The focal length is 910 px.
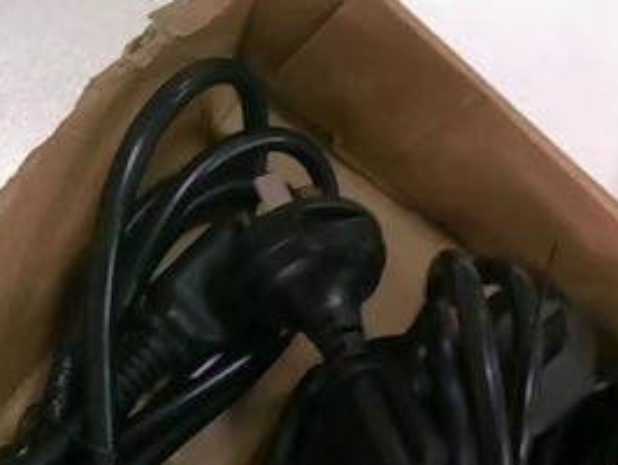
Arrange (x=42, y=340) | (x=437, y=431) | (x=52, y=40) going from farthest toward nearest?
(x=52, y=40) → (x=42, y=340) → (x=437, y=431)

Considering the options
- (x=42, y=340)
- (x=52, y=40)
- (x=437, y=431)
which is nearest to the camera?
(x=437, y=431)

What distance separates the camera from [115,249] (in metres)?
0.210

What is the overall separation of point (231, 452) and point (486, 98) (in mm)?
114

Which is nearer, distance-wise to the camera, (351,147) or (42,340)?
(42,340)

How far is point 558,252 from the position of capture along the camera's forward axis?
0.266m

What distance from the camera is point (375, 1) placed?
0.227 m

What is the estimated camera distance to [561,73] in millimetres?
329

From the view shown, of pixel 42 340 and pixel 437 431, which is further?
pixel 42 340

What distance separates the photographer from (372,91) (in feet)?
0.824

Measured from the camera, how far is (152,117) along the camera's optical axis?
21.2 centimetres

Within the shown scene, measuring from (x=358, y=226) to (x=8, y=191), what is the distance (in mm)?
76

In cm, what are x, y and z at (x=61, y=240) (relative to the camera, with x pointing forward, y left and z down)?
(21.6, 5.4, 0.2)

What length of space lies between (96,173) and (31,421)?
5.7 centimetres

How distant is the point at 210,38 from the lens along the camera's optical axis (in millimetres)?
231

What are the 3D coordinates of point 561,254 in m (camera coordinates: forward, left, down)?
(0.266, -0.075, 0.006)

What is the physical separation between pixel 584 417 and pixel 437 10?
148 mm

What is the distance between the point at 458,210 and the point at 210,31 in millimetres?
91

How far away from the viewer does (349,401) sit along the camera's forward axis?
201mm

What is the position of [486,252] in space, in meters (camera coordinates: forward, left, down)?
(0.282, -0.056, 0.006)

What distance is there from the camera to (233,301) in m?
0.223

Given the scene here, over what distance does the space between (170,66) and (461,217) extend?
99mm

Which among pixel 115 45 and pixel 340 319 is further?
pixel 115 45
